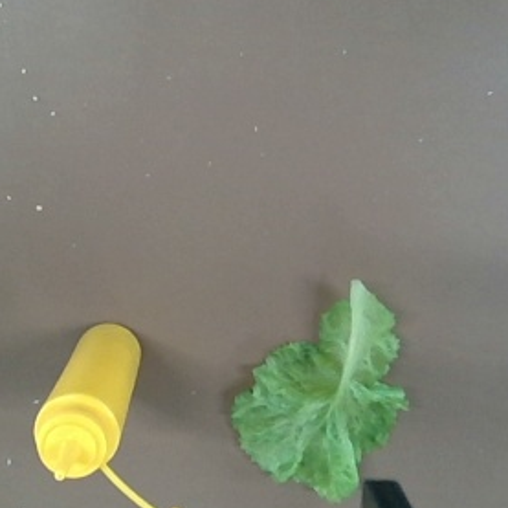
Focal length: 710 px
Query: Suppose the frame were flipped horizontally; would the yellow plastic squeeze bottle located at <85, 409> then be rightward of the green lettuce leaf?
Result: Yes.
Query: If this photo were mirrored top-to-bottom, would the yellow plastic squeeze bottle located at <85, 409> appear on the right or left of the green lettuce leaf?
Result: Left.
